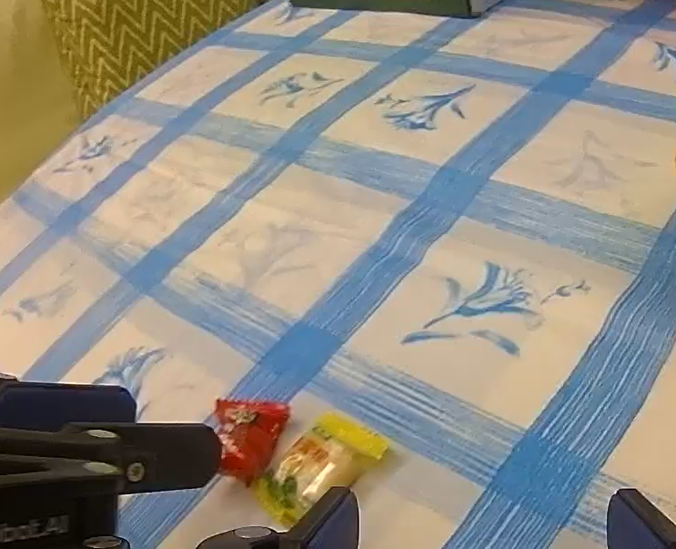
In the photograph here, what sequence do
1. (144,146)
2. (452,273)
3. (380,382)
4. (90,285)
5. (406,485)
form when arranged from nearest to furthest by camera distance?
(406,485), (380,382), (452,273), (90,285), (144,146)

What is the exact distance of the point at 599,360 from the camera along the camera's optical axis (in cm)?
23.0

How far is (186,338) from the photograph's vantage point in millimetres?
311

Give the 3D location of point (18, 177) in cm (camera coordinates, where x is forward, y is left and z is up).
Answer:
(126.6, 65.2, 20.4)

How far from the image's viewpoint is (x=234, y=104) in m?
0.473

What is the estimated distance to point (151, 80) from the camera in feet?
1.865

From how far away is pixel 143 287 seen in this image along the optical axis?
351 millimetres

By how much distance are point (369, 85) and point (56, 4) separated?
99.2 cm

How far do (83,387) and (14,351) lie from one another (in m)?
0.174

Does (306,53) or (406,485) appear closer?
(406,485)

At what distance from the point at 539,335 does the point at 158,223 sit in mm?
237

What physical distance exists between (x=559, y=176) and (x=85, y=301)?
0.255 m

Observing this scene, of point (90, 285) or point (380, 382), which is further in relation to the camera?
point (90, 285)

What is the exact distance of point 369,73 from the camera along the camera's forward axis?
444mm

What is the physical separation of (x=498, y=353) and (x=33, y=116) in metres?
1.243

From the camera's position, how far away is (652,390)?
8.40 inches

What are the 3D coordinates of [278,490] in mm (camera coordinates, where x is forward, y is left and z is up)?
(225, 22, -73)

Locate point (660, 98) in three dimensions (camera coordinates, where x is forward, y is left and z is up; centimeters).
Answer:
(33.6, -17.2, 10.1)

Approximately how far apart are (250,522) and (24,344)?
0.197 meters

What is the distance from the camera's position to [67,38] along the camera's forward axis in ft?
3.815

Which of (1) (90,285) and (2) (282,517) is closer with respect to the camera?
(2) (282,517)

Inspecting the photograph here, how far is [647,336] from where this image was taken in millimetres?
230

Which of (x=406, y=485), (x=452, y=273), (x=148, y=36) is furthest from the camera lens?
(x=148, y=36)
